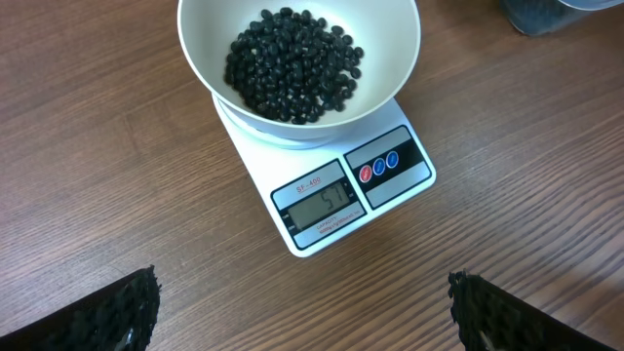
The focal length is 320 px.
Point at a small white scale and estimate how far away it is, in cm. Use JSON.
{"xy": [334, 180], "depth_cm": 27.6}
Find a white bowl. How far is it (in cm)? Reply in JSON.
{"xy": [380, 22], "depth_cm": 26.3}
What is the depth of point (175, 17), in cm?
32.3
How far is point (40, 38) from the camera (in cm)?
30.4
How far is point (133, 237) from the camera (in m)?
0.268
